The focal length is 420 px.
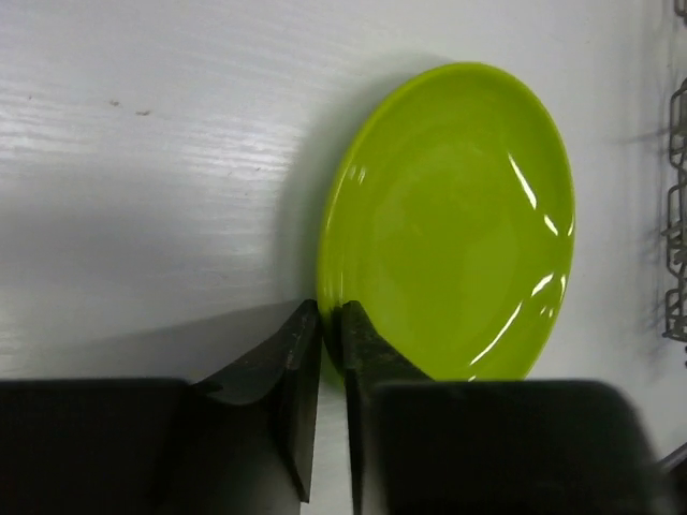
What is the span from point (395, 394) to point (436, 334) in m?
0.149

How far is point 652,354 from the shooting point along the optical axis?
34.9 cm

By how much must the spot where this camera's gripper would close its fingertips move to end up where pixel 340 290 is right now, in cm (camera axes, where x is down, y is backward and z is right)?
(-0.7, 0.5, 0.4)

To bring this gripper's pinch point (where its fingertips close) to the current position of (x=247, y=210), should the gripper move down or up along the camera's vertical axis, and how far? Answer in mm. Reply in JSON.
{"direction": "up", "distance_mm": 33}

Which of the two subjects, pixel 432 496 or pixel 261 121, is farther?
pixel 261 121

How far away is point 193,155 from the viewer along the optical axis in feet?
0.399

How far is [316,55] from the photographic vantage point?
0.459ft

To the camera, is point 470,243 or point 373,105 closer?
point 373,105

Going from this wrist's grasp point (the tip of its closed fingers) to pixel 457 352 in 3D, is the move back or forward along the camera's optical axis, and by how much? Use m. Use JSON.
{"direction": "forward", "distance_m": 0.038}

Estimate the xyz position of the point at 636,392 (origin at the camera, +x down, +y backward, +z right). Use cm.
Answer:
(10.5, -33.9, 23.6)

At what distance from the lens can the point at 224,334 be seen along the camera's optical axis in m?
0.133

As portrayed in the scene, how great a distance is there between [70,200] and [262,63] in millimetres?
68

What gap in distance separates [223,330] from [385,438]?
0.108 meters

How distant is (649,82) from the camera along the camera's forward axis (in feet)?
0.931

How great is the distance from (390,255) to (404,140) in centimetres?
4.3

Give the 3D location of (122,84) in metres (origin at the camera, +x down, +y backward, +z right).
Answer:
(-0.047, -0.109, -0.059)

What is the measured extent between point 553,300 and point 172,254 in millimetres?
181

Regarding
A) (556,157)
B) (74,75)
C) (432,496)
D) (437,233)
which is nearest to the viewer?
(432,496)

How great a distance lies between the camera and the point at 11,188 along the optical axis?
9.9 centimetres

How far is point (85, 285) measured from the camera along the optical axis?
4.32 inches

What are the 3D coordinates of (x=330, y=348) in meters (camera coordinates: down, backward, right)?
(0.029, -0.143, -0.006)

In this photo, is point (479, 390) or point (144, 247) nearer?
point (479, 390)

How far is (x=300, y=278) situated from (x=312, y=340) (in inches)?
1.12

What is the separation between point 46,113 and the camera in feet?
0.331

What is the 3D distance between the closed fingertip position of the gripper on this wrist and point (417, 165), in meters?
0.063

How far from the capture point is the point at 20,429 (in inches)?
1.26

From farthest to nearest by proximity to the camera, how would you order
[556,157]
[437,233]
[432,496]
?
1. [556,157]
2. [437,233]
3. [432,496]
